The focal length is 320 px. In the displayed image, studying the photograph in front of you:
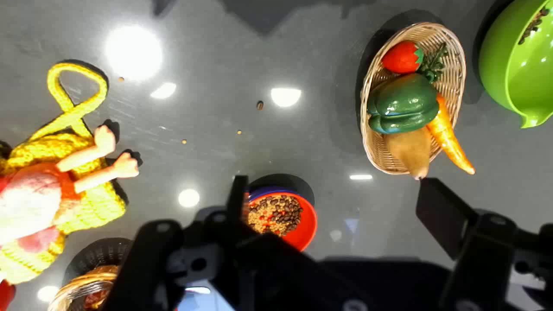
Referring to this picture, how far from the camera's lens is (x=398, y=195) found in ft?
2.015

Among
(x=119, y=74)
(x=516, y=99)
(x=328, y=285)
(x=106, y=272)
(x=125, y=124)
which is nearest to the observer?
(x=328, y=285)

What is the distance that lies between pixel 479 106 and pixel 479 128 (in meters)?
0.046

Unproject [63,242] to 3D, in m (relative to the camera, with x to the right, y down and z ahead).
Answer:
(-0.293, 0.118, 0.435)

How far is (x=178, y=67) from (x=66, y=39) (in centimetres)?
12.1

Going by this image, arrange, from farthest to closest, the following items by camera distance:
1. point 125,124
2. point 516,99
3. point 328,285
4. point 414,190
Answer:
1. point 414,190
2. point 516,99
3. point 125,124
4. point 328,285

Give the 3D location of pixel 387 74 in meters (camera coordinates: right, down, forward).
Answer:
(0.160, -0.118, 0.459)

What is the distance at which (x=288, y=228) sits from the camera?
558 mm

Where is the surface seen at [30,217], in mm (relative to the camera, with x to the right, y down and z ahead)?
(-267, 66, 343)

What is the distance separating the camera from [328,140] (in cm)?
51.2

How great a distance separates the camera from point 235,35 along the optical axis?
1.315 ft

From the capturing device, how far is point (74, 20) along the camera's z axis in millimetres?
349

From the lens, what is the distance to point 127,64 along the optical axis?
385 mm

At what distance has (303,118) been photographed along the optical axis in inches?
18.96

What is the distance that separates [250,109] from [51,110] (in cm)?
24.6

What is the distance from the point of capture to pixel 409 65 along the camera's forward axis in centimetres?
42.5

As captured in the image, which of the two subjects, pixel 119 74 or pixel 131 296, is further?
pixel 119 74

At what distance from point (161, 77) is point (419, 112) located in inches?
13.36

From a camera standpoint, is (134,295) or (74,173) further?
(74,173)

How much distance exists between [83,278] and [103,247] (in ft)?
0.219

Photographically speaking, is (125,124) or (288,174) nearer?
(125,124)

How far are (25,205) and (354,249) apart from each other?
0.550 metres

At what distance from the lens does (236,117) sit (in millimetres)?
453
